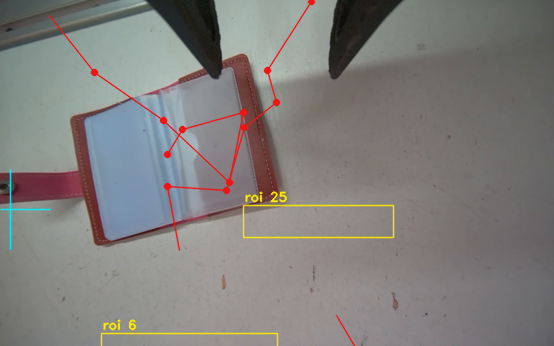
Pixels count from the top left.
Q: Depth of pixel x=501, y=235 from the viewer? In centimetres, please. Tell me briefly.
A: About 12.4 cm from the camera.
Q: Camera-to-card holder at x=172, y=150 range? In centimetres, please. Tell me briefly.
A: Maybe 15.0 cm.
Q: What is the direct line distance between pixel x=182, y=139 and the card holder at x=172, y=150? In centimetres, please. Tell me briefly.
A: About 1.1 cm apart.
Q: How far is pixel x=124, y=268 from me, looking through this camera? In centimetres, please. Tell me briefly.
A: Its depth is about 15.8 cm.
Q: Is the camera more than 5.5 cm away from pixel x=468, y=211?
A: yes
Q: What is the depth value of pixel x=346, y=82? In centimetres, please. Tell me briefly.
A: Its depth is about 13.9 cm.
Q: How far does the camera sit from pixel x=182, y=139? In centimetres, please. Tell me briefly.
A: 14.9 cm, roughly.
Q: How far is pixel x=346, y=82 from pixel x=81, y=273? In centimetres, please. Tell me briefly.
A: I get 25.8 cm.
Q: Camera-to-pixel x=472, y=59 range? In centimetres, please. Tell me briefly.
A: Pixel x=472, y=59 sits about 12.9 cm away.
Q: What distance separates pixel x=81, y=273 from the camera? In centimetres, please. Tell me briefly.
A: The camera is 16.3 cm from pixel x=81, y=273.
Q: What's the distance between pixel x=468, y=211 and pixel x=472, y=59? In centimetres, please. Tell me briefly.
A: It comes to 9.5 cm.
